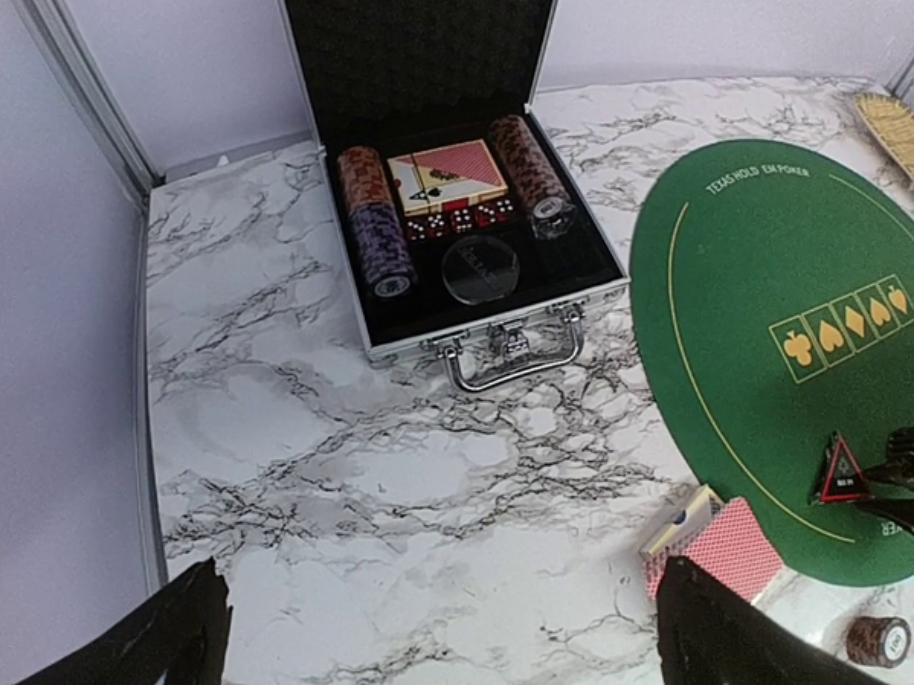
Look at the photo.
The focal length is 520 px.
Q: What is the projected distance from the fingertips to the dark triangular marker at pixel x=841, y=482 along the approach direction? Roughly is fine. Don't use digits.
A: eighteen centimetres
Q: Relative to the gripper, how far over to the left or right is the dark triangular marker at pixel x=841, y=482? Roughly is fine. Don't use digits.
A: thirty-three centimetres right
